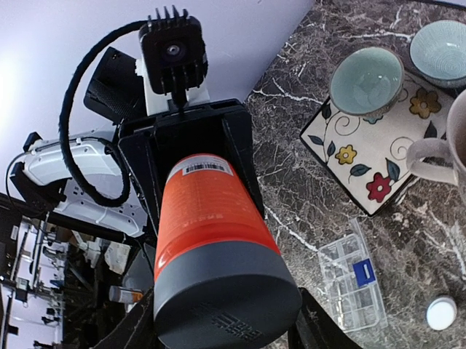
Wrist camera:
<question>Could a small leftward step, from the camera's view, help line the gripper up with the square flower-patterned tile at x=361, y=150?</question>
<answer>no</answer>
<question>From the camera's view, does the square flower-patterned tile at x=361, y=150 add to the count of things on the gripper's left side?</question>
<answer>no</answer>
